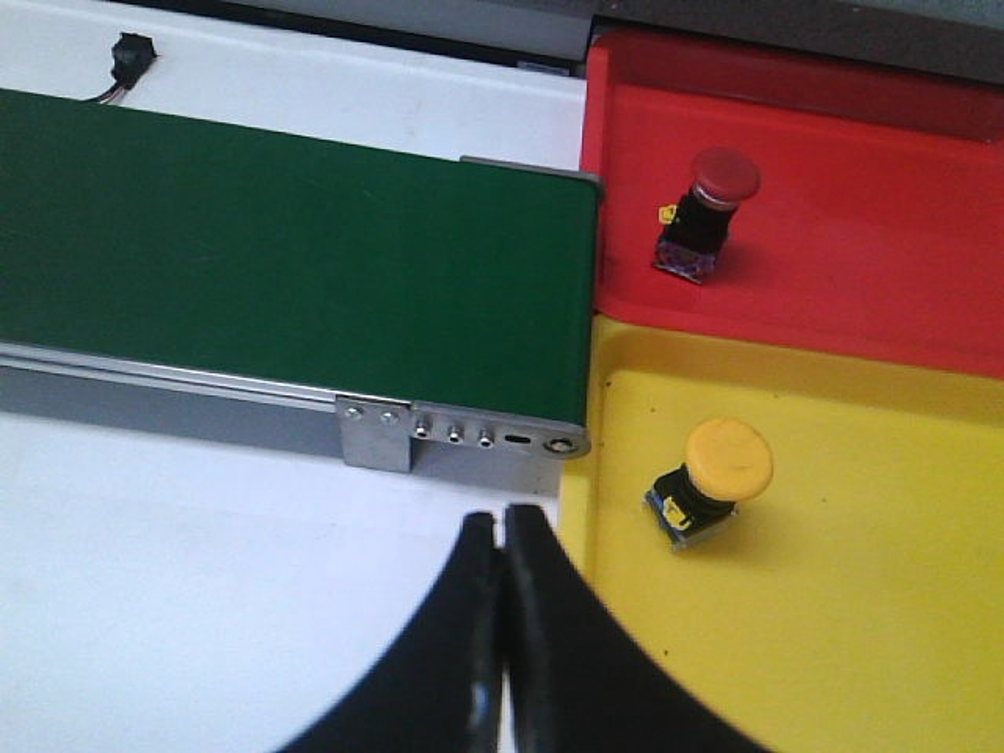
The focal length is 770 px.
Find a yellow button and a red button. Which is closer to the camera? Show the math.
Yellow button: at (730, 461), depth ≈ 32.7 cm
Red button: at (727, 173), depth ≈ 41.3 cm
Compare the depths: 32.7 < 41.3
Closer to the camera: yellow button
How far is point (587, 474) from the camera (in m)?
0.370
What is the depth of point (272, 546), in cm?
36.7
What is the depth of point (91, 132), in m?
0.398
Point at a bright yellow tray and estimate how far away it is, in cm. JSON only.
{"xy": [835, 623], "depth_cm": 36.9}
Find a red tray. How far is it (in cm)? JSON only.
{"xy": [866, 250], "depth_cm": 49.8}
